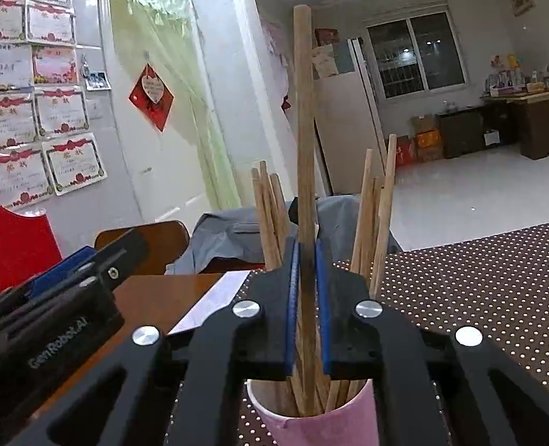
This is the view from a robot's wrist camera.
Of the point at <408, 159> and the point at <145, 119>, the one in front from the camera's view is the point at <145, 119>.
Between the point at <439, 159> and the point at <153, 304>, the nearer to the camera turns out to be the point at <153, 304>.
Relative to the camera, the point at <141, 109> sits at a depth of 163 cm.
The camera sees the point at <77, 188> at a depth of 110 cm.
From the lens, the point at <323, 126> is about 346 cm away.
